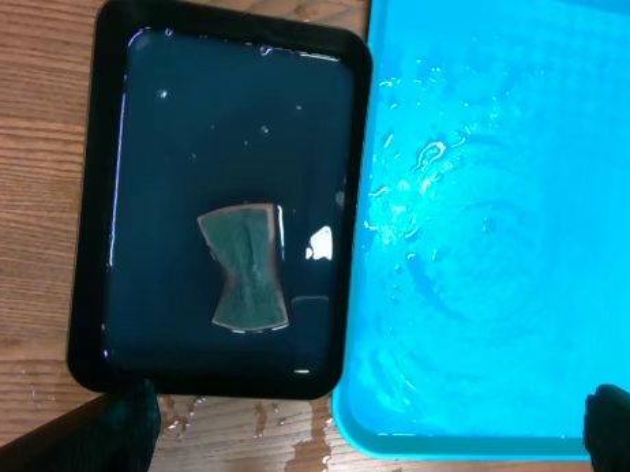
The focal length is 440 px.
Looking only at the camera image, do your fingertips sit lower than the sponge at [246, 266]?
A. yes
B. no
A.
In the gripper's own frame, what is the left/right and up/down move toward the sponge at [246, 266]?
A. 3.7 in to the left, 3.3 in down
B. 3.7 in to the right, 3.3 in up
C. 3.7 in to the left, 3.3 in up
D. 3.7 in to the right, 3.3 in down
A.
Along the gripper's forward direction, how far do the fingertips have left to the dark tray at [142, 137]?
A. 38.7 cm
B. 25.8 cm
B.
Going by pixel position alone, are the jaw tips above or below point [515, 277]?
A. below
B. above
A.
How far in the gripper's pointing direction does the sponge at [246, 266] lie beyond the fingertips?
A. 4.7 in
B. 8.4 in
B.
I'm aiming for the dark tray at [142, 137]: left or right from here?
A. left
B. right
A.
